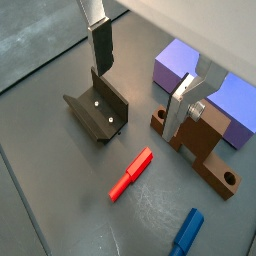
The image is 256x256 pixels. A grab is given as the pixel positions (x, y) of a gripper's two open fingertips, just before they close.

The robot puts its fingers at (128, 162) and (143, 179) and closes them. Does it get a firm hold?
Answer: Yes

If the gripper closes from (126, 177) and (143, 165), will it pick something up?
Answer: No

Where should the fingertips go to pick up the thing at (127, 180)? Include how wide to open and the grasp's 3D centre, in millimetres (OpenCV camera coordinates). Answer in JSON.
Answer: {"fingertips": [[123, 165], [139, 186]], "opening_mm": 43, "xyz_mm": [12, 69, 297]}

